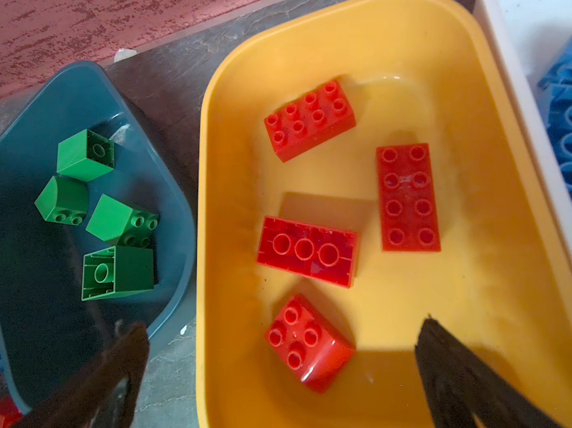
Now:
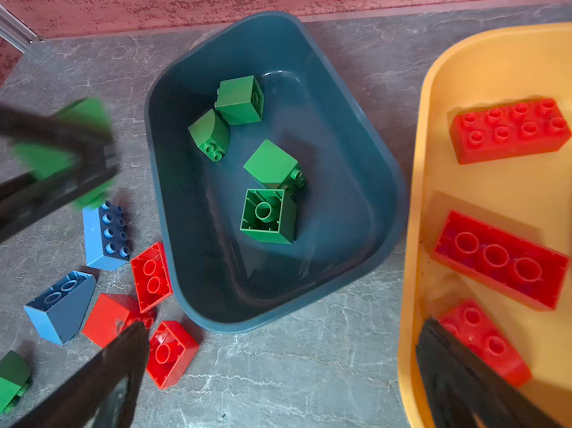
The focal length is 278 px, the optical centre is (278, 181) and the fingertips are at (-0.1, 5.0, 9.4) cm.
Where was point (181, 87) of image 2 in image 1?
[17, 162]
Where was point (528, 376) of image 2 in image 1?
[353, 350]
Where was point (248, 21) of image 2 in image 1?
[57, 78]
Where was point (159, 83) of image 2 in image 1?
out of view
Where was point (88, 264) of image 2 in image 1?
out of view
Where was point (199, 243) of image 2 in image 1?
[58, 321]
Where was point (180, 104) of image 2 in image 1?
[22, 179]
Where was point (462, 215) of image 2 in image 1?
[274, 218]
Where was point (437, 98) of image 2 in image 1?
[239, 109]
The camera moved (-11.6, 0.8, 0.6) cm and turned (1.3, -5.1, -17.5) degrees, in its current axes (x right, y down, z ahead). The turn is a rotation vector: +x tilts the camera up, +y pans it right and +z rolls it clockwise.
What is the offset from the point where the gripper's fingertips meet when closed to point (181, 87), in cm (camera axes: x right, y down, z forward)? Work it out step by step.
Same point in image 1: (17, 162)
Lens distortion: small
With the camera's turn undone = (17, 162) rotated by (-1.3, 5.1, 17.5) degrees = (76, 101)
Parallax in x = 76 - 181 = -105 px
Pixels from centre = 76 - 278 = -202 px
Depth = (focal length · move right - pixels from centre · move ahead) / parallax = (278 · (-11.6) - (-202) · 0.6) / (-105) = (-3224.8 - (-121.2)) / (-105) = -3103.6 / (-105) = 29.6 cm
Right of the camera ≈ -10.3 cm
Down from the camera ≈ -9.3 cm
From the fingertips = (right, down, depth) - fingertips = (-10.3, -9.3, 29.6) - (-0.1, 5.0, 9.4) = (-10.2, -14.3, 20.2) cm
Would closing now pinch that exact spot? no
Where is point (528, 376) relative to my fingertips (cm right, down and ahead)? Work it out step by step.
Same point in image 1: (353, 350)
Lens distortion: small
With the camera's turn undone = (353, 350) rotated by (-1.3, 5.1, 17.5) degrees = (323, 381)
Parallax in x = 323 - 528 = -205 px
Pixels from centre = 323 - 278 = 45 px
Depth = (focal length · move right - pixels from centre · move ahead) / parallax = (278 · (-11.6) - 45 · 0.6) / (-205) = (-3224.8 - 27) / (-205) = -3251.8 / (-205) = 15.9 cm
Right of the camera ≈ 14.4 cm
Down from the camera ≈ 10.6 cm
From the fingertips = (right, down, depth) - fingertips = (14.4, 10.6, 15.9) - (-0.1, 5.0, 9.4) = (14.5, 5.6, 6.5) cm
Would closing now pinch that exact spot? no
